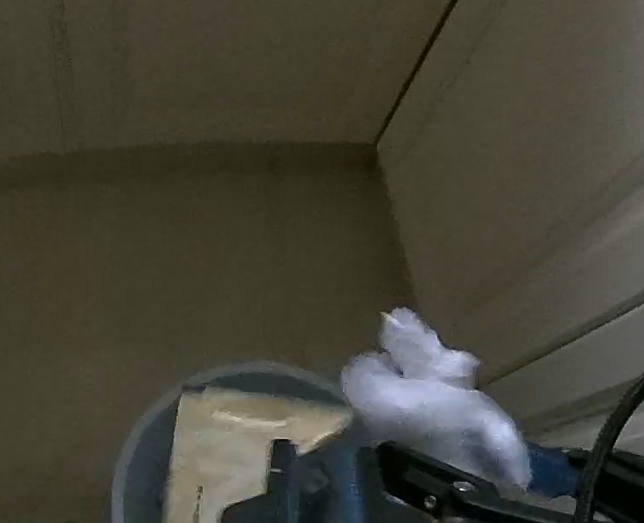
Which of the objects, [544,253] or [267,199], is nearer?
[544,253]

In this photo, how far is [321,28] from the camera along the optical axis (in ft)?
1.951

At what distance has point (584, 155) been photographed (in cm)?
50.9

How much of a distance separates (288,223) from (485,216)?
29.0cm

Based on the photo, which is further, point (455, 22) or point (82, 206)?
point (82, 206)

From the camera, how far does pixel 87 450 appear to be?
616 millimetres

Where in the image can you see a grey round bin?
(139, 482)

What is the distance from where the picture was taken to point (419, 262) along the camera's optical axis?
0.849 meters

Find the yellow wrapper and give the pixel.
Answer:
(219, 456)

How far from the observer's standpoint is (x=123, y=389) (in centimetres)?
66.2

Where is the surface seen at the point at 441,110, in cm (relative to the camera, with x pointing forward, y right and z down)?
(73.9, 16.4, -21.0)

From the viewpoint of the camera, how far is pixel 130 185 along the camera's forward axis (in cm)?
78.6

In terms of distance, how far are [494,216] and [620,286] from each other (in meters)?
0.216

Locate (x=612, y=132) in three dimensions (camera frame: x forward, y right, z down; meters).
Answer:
(0.469, 0.275, -0.129)

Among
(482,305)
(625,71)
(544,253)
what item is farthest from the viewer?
(482,305)

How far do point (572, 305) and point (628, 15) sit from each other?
11.82 inches

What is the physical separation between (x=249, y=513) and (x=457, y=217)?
0.683 m

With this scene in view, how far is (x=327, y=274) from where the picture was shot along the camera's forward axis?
31.50 inches

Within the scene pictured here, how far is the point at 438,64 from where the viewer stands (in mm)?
661
